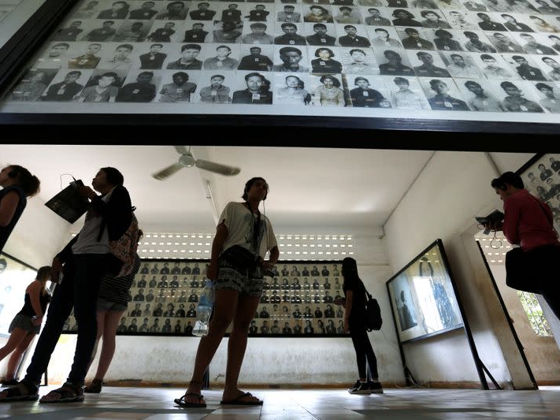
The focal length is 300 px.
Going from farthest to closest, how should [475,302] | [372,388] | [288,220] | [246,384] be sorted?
[288,220] → [246,384] → [475,302] → [372,388]

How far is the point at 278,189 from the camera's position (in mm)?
5695

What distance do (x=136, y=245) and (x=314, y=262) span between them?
15.2 ft

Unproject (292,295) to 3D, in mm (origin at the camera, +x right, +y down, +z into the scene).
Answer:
(239, 1658, 5817)

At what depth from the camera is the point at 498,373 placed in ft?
11.0

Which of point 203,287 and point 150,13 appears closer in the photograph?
point 150,13

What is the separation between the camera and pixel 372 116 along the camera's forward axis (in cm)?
143

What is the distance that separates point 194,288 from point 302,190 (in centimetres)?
282

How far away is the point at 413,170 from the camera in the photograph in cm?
520

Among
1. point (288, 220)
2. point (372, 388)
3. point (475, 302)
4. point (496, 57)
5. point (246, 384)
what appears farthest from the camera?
point (288, 220)

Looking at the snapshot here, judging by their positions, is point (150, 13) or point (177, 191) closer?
point (150, 13)

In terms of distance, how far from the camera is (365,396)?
2.26 m

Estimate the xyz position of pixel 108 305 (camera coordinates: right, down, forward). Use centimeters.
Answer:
(-131, 73, 226)

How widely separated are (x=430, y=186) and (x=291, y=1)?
3.86m

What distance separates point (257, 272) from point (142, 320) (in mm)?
4834

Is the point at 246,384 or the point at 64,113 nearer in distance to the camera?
the point at 64,113

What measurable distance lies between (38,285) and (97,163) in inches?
93.5

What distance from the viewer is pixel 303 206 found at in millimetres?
6204

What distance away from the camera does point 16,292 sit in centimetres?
479

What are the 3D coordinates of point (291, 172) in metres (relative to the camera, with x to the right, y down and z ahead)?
(0.20, -0.66, 5.25)

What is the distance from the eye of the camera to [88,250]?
1.46 meters

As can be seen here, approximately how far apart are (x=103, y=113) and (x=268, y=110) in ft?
2.49

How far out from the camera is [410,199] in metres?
5.59
